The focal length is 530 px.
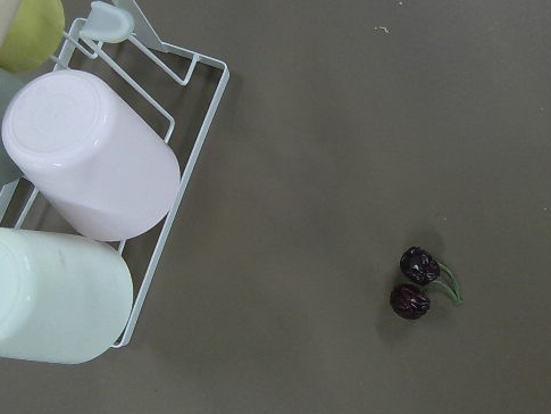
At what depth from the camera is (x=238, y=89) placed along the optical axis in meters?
0.417

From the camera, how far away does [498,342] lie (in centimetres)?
37.2

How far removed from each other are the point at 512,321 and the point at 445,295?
50 millimetres

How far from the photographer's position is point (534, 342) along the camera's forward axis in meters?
0.370

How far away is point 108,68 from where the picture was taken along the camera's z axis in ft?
1.399

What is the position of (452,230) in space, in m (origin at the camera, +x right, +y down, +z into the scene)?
(0.131, 0.017, 0.387)

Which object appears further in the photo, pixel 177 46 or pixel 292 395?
pixel 177 46

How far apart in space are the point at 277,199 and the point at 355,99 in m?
0.099

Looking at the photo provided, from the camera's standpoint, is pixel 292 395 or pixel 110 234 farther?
pixel 292 395

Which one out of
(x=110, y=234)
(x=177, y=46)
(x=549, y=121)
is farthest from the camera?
(x=177, y=46)

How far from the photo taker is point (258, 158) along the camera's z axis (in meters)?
0.407

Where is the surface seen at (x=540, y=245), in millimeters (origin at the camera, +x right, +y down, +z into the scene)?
(194, 28, 381)

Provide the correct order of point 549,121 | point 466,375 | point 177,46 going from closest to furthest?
point 466,375, point 549,121, point 177,46

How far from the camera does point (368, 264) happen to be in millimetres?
388

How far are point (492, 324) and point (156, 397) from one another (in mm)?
246

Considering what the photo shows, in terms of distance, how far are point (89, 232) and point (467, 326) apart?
0.864 feet

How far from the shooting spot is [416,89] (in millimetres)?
407

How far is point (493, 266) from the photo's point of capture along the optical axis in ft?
1.249

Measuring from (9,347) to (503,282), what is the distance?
0.316 metres

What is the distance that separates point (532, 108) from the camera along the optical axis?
0.398 meters

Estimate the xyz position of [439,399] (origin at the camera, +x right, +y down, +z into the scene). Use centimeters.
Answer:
(11.5, 13.5, 36.9)

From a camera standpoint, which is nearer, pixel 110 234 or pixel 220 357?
pixel 110 234

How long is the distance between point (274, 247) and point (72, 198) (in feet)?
0.541
